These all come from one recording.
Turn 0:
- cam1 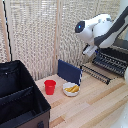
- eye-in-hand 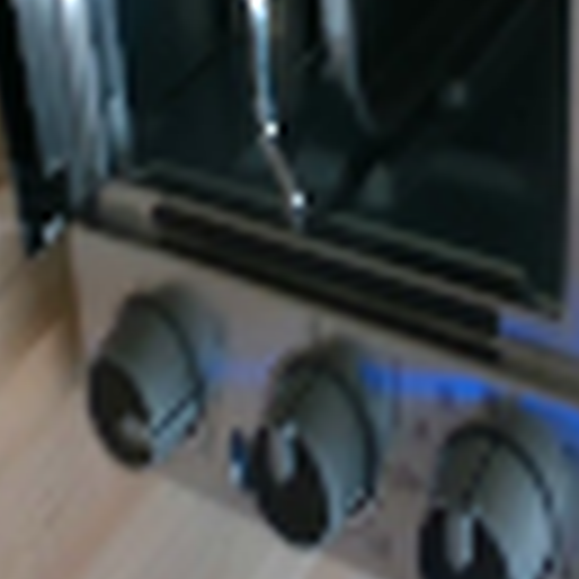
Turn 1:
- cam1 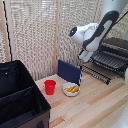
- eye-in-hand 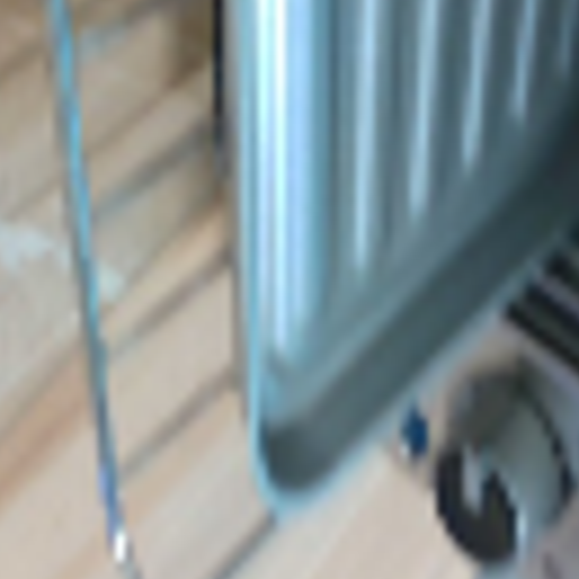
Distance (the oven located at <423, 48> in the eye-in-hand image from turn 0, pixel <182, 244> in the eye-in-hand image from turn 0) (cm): 11
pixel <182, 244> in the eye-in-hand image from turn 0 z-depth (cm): 36
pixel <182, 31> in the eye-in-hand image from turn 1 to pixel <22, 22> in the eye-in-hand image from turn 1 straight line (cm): 6
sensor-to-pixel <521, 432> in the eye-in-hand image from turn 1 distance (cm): 30
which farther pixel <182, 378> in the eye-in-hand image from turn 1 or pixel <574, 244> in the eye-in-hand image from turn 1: pixel <182, 378> in the eye-in-hand image from turn 1
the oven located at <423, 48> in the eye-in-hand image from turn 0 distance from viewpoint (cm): 40
